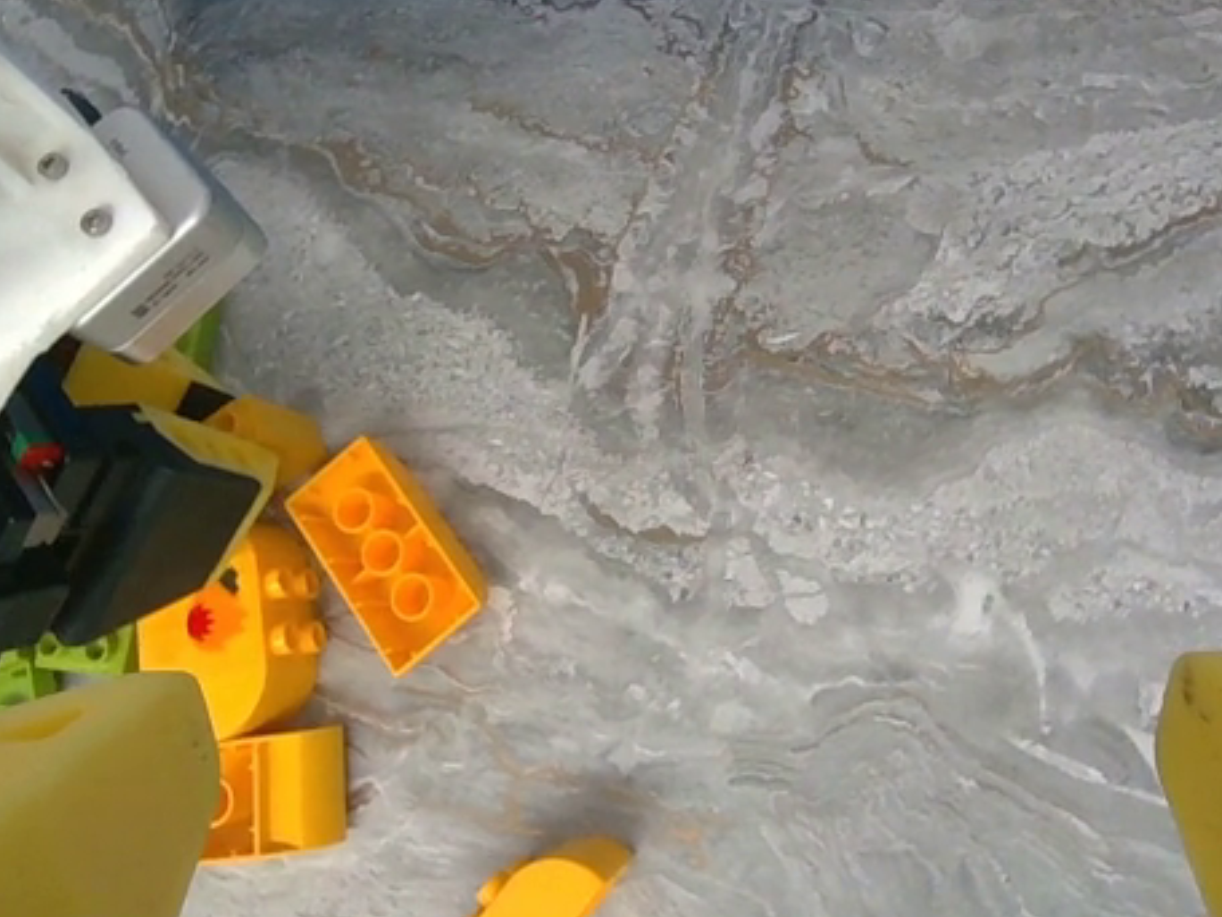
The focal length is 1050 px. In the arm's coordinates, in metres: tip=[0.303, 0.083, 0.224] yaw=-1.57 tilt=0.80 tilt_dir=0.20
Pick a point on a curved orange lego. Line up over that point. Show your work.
Curved orange lego: pixel (537, 904)
Spot straight below the gripper: (843, 685)
Offset right in the image ≈ -0.077 m
Offset up in the image ≈ -0.050 m
Image right, in the arm's axes = (cos(yaw), sin(yaw)) = (cos(-1.57), sin(-1.57)) = (0.001, -1.000)
Image up, in the arm's axes = (-sin(yaw), cos(yaw)) = (1.000, 0.001)
Move = offset right * image right + offset up * image up = -0.077 * (0.001, -1.000) + (-0.050) * (1.000, 0.001) = (-0.050, 0.077) m
New position = tip + move = (0.303, 0.083) + (-0.050, 0.077) = (0.253, 0.160) m
Distance to move = sqrt((-0.050)^2 + 0.077^2) = 0.092 m
Lined up to begin with (within 0.02 m)? 0.092 >= 0.02, so no
